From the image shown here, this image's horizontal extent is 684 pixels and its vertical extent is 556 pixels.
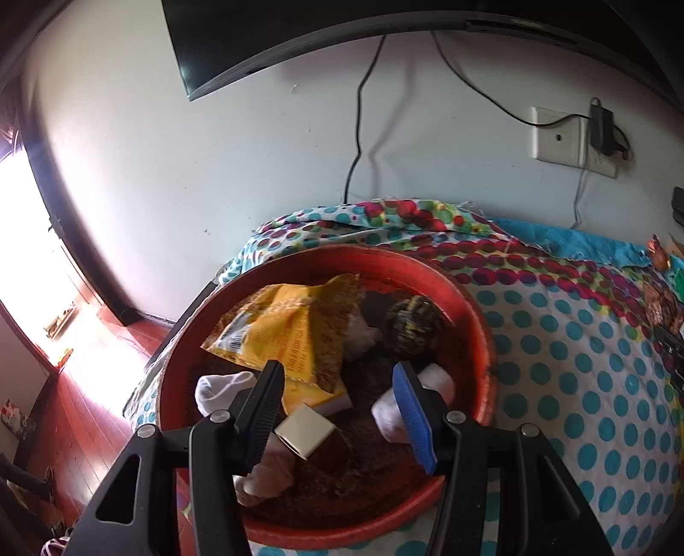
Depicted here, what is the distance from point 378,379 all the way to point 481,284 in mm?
163

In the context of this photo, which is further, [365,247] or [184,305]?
[184,305]

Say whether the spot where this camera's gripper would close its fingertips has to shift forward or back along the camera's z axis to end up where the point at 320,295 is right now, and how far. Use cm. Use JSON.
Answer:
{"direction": "forward", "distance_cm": 8.1}

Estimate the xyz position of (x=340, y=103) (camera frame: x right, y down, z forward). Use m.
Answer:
(0.003, -0.285, 0.319)

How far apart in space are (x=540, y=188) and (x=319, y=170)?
1.195ft

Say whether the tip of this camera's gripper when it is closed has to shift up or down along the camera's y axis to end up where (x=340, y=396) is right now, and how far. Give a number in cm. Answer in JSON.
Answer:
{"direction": "down", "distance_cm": 4.0}

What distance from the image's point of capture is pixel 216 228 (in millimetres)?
591

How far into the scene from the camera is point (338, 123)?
34.4 centimetres

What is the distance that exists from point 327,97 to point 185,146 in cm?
34.9

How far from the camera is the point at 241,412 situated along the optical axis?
0.257ft

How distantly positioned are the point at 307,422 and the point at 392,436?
0.059 m

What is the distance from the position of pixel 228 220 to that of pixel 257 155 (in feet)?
0.624

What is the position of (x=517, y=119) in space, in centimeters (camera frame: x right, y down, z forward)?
(24.9, -24.1, 23.8)

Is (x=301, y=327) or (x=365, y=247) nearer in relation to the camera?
(x=301, y=327)

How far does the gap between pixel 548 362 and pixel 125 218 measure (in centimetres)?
118.9

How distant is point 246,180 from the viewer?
0.469 m

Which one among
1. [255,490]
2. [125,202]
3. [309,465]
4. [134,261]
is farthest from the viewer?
[134,261]

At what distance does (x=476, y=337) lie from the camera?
0.629ft

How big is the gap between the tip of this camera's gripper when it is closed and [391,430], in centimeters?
6.7

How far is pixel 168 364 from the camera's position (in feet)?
0.760

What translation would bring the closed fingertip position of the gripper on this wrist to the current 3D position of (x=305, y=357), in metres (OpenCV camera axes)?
(-0.023, 0.011, 0.054)

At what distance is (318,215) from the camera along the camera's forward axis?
40.3 cm

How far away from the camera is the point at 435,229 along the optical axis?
0.363m

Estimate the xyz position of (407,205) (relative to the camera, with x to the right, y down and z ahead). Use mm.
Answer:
(101, -129, 359)

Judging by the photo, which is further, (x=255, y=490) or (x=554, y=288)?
(x=554, y=288)

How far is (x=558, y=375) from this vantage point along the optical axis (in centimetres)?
16.5

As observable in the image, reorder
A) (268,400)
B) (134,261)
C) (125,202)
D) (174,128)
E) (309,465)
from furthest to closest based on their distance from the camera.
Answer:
(134,261) → (125,202) → (174,128) → (309,465) → (268,400)
